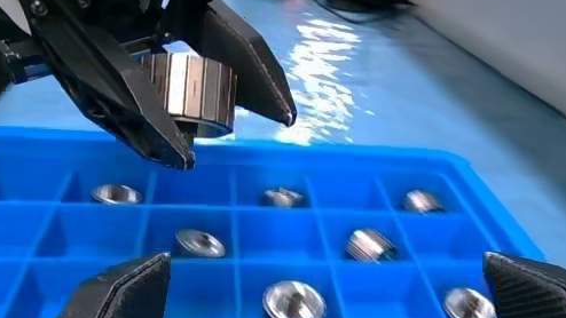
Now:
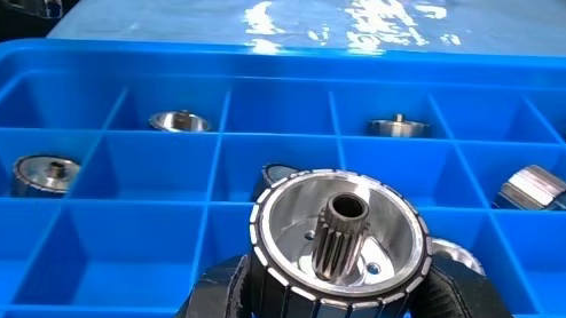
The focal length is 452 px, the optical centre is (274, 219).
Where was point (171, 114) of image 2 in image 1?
[108, 187]
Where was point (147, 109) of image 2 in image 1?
[90, 184]
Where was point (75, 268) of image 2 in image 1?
[36, 308]
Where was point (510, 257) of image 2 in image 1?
[340, 294]
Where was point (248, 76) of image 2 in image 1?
hidden
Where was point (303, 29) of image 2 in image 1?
hidden
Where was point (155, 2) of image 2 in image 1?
hidden
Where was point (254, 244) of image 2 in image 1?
moved
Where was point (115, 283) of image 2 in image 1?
out of view
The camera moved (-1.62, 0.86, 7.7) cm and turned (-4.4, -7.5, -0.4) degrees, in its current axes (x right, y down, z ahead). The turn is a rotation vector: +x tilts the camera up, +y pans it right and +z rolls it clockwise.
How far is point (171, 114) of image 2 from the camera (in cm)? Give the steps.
Same point in image 1: (108, 187)
Lens distortion: small
With the camera's turn undone = (108, 187) rotated by (4.4, 7.5, 0.4) degrees = (172, 153)
Disparity in y = 153 - 114 = 39 px
Pixels from centre = 153 - 219 = -66 px
Depth = (focal length × move down - pixels from centre × move ahead) / disparity = (452 × 0.86 - (-66) × 7.7) / 39 = (388.72 - (-508.2)) / 39 = 896.92 / 39 = 23.0 cm
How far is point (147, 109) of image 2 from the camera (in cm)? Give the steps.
Same point in image 1: (90, 184)
Lens distortion: small
With the camera's turn undone = (90, 184) rotated by (4.4, 7.5, 0.4) degrees = (155, 150)
Disparity in y = 150 - 109 = 41 px
Pixels from centre = 150 - 219 = -69 px
Depth = (focal length × move down - pixels from centre × move ahead) / disparity = (452 × 0.86 - (-69) × 7.7) / 41 = (388.72 - (-531.3)) / 41 = 920.02 / 41 = 22.4 cm
